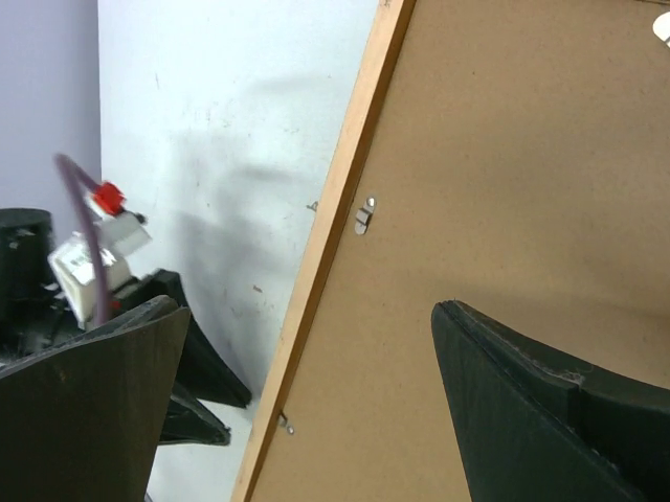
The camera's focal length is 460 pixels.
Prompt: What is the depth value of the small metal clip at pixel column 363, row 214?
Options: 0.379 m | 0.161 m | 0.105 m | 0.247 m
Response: 0.247 m

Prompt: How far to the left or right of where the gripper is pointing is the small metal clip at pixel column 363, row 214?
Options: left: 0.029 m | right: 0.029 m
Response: right: 0.029 m

